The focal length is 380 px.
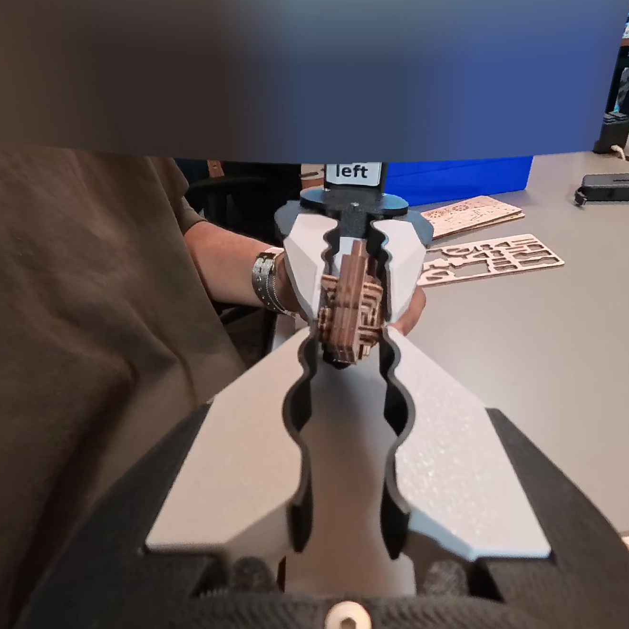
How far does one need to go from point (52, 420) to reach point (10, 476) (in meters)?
0.027

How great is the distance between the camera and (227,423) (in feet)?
0.287

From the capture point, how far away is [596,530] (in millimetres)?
57

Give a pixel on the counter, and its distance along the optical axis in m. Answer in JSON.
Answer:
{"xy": [585, 375], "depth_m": 0.267}

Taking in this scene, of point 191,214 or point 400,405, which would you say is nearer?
point 400,405

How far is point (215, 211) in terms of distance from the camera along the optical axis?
1.235 m

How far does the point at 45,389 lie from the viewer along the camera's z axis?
16.8 centimetres

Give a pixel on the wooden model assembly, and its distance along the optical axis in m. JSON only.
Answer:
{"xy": [351, 314], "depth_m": 0.141}

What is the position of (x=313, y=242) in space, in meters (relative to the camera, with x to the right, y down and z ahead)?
(0.000, -0.035, 0.200)

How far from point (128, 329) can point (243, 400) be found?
0.541 ft

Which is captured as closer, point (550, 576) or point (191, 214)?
point (550, 576)

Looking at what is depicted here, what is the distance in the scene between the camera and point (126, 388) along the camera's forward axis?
0.753 ft

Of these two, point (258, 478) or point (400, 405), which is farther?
point (400, 405)

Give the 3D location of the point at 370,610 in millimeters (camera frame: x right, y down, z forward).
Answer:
(7, 40, 46)

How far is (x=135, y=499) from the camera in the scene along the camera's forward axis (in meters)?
0.070

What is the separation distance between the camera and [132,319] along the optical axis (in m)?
0.239

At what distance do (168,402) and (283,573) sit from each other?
131 mm

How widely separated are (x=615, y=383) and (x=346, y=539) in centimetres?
22.2

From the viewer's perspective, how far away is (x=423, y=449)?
0.251 ft
